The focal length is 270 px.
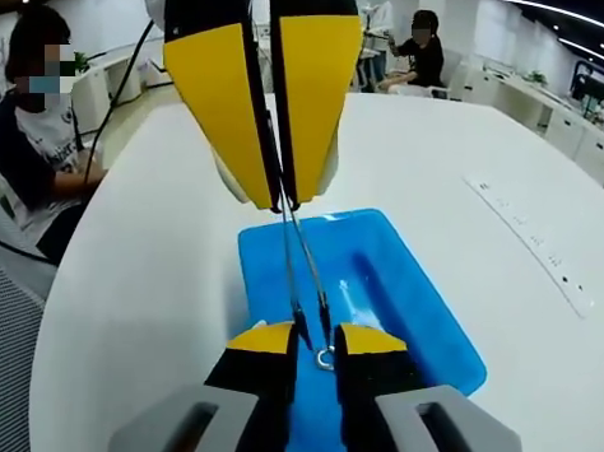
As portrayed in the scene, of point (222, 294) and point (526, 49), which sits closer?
point (222, 294)

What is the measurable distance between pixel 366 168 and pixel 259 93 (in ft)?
1.109

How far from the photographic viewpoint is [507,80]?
6.550 ft

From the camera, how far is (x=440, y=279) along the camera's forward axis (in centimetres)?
23.2

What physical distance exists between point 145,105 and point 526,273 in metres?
4.090

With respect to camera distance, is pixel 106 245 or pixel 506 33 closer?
pixel 106 245

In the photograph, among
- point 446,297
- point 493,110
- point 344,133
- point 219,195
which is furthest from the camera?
point 493,110

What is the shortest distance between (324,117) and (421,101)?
798 mm

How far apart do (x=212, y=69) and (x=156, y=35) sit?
4.782 metres

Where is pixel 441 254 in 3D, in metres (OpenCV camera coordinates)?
(0.145, 0.032, 0.256)

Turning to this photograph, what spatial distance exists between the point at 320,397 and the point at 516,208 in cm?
37.9

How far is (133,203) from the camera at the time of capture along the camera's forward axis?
30.6 centimetres

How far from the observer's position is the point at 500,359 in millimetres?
163

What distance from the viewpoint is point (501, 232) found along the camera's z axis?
0.914 ft

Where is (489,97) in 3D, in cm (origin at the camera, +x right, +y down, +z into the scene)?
(204.1, -137.1, 216.3)

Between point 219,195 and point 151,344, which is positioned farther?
point 219,195

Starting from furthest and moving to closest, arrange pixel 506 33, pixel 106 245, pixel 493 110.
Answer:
pixel 506 33 > pixel 493 110 > pixel 106 245

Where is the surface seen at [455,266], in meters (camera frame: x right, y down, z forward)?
(0.156, 0.045, 0.242)

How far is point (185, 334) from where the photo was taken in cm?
18.9

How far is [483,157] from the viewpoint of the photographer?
0.434 m

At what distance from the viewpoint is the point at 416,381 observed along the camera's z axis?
0.063 metres

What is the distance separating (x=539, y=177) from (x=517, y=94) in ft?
9.265

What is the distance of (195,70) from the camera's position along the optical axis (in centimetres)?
5.1
